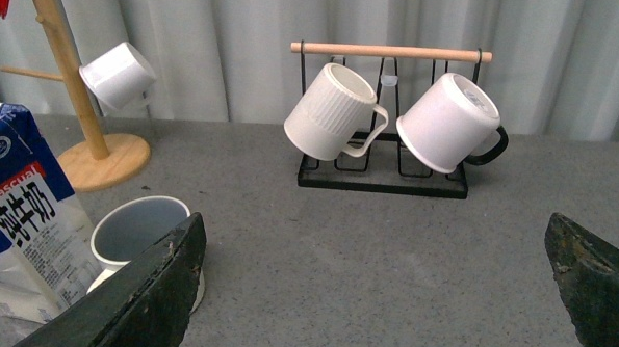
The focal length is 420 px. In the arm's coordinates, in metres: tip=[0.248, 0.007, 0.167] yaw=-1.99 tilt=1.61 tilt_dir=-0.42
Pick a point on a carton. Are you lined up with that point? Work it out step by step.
Carton: at (49, 266)
Going straight down, the gripper lands: below the picture
Error right in the picture ≈ -0.245 m
Error up in the picture ≈ 0.166 m
Picture right, in the arm's axes = (cos(yaw), sin(yaw)) = (cos(-1.99), sin(-1.99)) = (-0.407, -0.913)
Picture up, in the arm's axes = (-sin(yaw), cos(yaw)) = (0.913, -0.407)
Move = error right × picture right + error up × picture up = -0.245 × (-0.407, -0.913) + 0.166 × (0.913, -0.407) = (0.251, 0.156) m
New position = tip + move = (0.248, 0.007) + (0.251, 0.156) = (0.499, 0.163) m
Length of the move = √(0.251² + 0.156²) = 0.296 m
Lined up (within 0.02 m)? 0.296 ≥ 0.02, so no
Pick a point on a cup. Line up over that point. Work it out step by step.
Cup: at (338, 102)
Going straight down, the gripper lands: below the picture
Error right in the picture ≈ -0.006 m
Error up in the picture ≈ 0.354 m
Picture right, in the arm's axes = (cos(yaw), sin(yaw)) = (cos(-1.99), sin(-1.99)) = (-0.407, -0.913)
Picture up, in the arm's axes = (-sin(yaw), cos(yaw)) = (0.913, -0.407)
Move = error right × picture right + error up × picture up = -0.006 × (-0.407, -0.913) + 0.354 × (0.913, -0.407) = (0.326, -0.139) m
New position = tip + move = (0.248, 0.007) + (0.326, -0.139) = (0.574, -0.132) m
Length of the move = √(0.326² + (-0.139)²) = 0.354 m
Lined up to begin with (within 0.02 m)? 0.354 ≥ 0.02, so no
